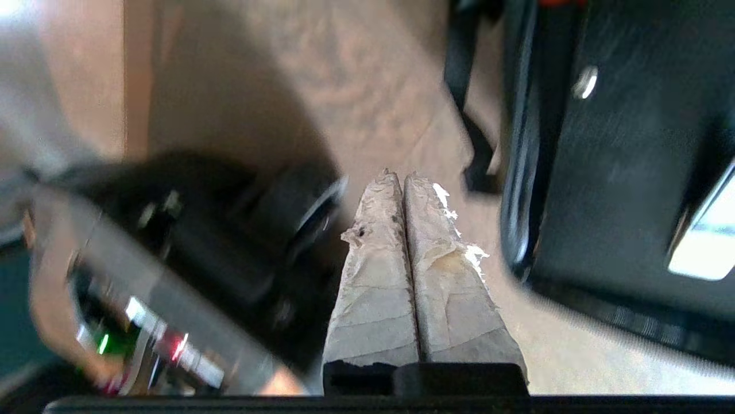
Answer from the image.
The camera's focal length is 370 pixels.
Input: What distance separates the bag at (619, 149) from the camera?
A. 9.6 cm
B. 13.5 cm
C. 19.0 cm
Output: C
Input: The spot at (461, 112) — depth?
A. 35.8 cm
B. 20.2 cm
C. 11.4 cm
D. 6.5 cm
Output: A
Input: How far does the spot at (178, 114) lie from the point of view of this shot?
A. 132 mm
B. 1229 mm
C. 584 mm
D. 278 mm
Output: C
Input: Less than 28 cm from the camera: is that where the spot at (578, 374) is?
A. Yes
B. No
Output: B
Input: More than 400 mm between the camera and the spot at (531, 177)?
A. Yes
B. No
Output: B
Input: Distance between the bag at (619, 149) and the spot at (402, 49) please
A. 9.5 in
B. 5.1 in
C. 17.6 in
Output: A
